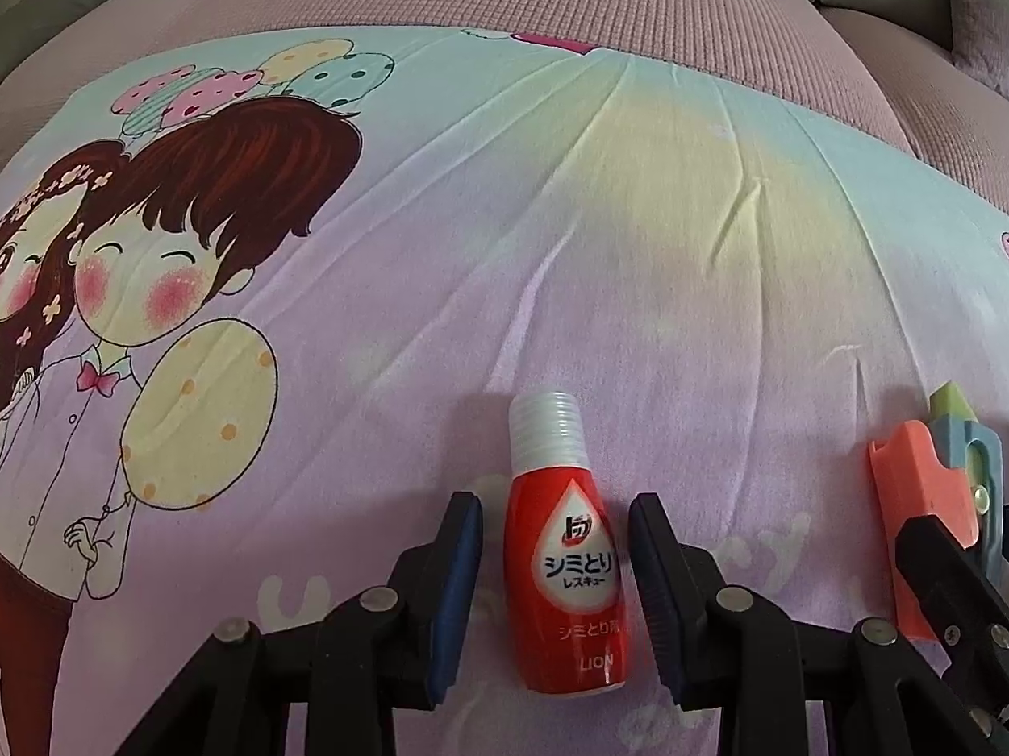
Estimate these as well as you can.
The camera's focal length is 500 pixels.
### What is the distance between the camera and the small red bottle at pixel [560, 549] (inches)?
~4.0 inches

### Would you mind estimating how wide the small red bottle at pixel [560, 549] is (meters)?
~0.024 meters

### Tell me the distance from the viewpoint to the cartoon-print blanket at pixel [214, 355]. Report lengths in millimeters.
~132 millimeters

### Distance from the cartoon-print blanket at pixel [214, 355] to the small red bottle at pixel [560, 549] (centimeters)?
~12.2 centimeters

